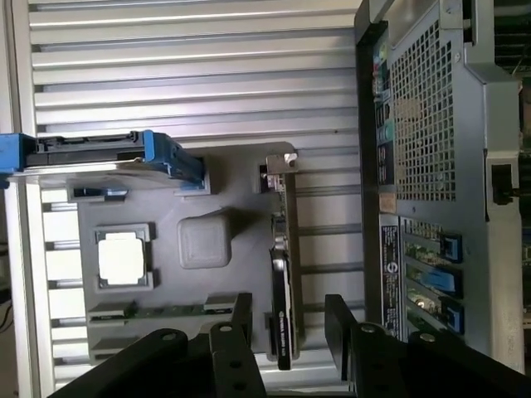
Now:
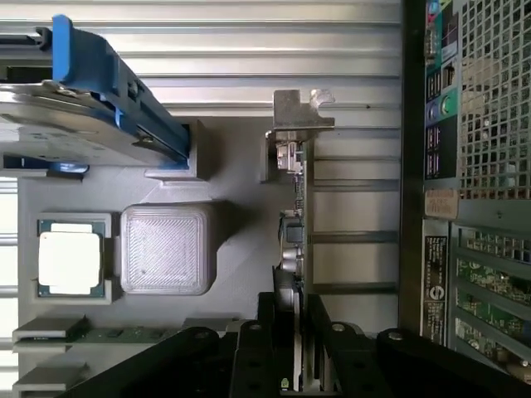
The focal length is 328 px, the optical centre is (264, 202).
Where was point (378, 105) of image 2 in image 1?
[343, 130]
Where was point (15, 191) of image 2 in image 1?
[72, 210]
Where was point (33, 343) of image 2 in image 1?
[101, 320]
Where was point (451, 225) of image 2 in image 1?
[400, 217]
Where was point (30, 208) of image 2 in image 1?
[88, 224]
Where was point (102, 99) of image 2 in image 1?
[164, 164]
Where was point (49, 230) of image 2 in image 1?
[104, 238]
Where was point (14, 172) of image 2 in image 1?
[80, 199]
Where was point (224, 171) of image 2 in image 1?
[229, 186]
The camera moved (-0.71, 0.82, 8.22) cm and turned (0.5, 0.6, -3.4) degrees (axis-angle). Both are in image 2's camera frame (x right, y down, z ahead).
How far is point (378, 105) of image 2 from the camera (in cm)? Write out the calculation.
In image 1: (343, 130)
Lens distortion: small
Corrected for the turn = (343, 130) rotated by (-0.5, -0.6, 3.4) degrees = (343, 138)
Disparity in x = 343 - 378 = -35 px
Pixels from centre = 343 - 264 = 79 px
Depth = (focal length * move right - pixels from centre * move ahead) / disparity = (328 * (-0.71) - 79 * 8.22) / (-35) = (-232.88 - 649.38) / (-35) = -882.26 / (-35) = 25.2 cm
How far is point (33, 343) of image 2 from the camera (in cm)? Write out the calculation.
In image 1: (101, 320)
Lens distortion: small
Corrected for the turn = (101, 320) rotated by (-0.5, -0.6, 3.4) degrees = (89, 314)
Disparity in x = 89 - 33 = 56 px
Pixels from centre = 89 - 264 = -175 px
Depth = (focal length * move right - pixels from centre * move ahead) / disparity = (328 * (-0.71) - (-175) * 8.22) / 56 = (-232.88 - (-1438.5)) / 56 = 1205.62 / 56 = 21.5 cm
